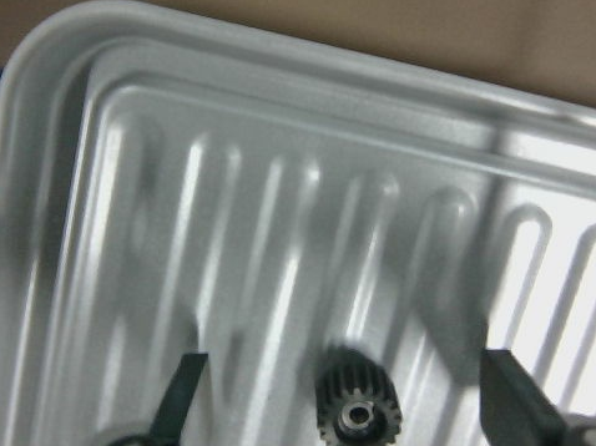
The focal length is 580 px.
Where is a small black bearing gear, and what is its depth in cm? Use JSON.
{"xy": [360, 416], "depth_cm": 15.0}
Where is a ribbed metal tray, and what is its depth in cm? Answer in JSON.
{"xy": [249, 197], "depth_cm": 14.7}
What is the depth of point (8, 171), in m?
0.135
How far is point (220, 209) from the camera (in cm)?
14.8
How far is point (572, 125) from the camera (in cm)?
14.0
